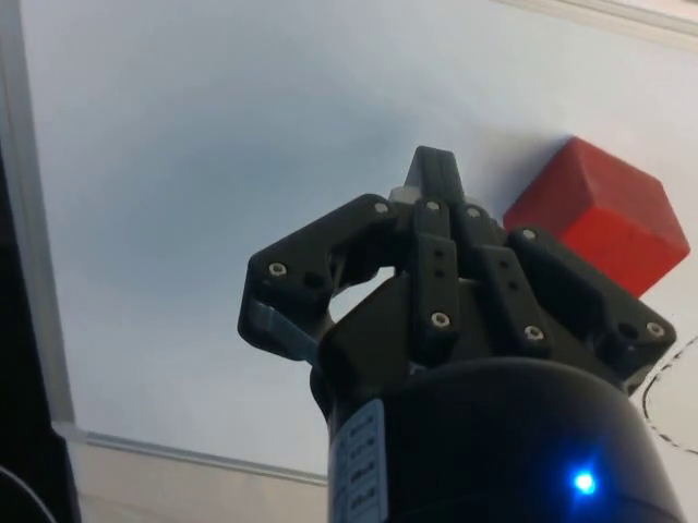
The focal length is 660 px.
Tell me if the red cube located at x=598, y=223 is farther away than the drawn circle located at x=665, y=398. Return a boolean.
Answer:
False
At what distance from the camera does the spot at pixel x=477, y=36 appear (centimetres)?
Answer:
25.9 cm
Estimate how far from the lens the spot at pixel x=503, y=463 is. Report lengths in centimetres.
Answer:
10.1 cm
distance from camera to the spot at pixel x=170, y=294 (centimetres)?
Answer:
38.3 cm
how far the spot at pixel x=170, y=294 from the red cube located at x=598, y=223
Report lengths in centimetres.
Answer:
24.0 cm
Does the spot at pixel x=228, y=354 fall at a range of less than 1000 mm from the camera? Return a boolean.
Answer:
True
